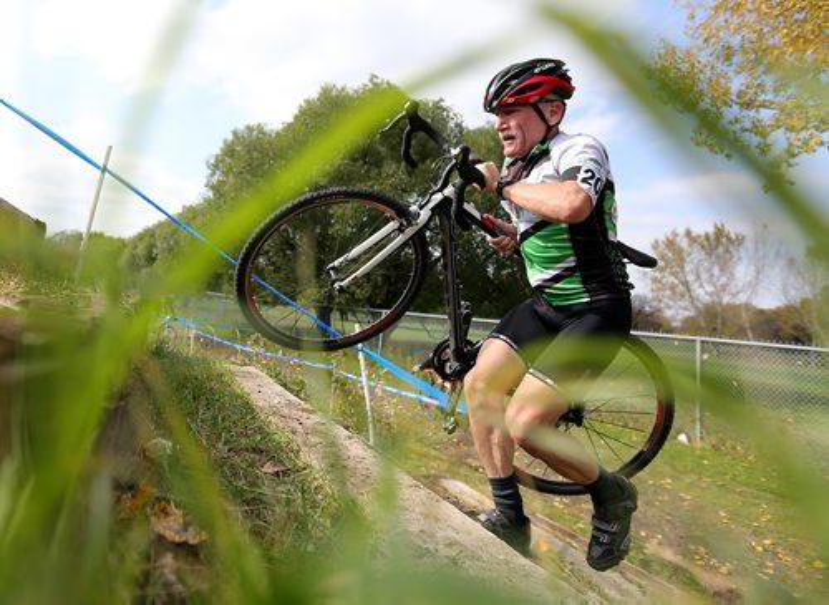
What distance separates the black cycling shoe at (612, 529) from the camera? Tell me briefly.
Somewhere near 268 cm.
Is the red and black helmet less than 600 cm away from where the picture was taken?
yes
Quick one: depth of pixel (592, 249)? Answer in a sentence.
Its depth is about 254 cm.
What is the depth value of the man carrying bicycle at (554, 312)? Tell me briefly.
About 261 cm.
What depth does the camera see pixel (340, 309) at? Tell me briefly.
Estimated at 330 cm.
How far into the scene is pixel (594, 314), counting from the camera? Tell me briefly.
Roughly 249 cm.
